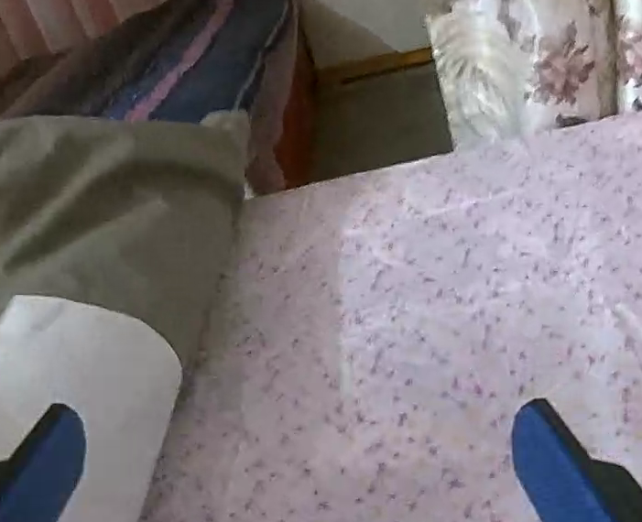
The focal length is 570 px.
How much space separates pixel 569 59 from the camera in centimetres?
35.9

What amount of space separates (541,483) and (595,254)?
0.728ft

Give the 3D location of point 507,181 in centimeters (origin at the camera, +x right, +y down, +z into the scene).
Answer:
(12.5, -5.2, 36.1)

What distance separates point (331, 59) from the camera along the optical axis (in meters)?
2.507

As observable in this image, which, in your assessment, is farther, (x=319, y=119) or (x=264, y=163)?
(x=319, y=119)

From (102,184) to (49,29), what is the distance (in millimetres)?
3406

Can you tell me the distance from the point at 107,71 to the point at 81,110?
394 mm

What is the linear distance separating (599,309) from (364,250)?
0.495ft

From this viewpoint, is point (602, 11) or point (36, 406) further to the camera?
point (602, 11)

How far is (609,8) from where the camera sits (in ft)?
1.137

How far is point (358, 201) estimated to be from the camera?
1.308ft

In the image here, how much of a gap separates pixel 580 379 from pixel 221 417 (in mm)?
177

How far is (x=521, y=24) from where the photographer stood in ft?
1.180

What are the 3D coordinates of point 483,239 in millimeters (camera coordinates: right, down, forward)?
(96, -12, 326)

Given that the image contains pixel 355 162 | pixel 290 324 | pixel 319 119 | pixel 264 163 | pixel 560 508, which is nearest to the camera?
pixel 560 508

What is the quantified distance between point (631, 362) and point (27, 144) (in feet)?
1.136

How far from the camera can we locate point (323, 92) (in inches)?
98.72

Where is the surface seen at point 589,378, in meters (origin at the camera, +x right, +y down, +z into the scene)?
(0.121, 0.053, 0.230)

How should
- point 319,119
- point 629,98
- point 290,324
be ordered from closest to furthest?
point 290,324 < point 629,98 < point 319,119

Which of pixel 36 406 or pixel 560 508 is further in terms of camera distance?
pixel 36 406

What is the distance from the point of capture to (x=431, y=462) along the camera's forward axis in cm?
22.4

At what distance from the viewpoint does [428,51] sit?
242.7 cm

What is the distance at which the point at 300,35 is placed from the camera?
90.38 inches
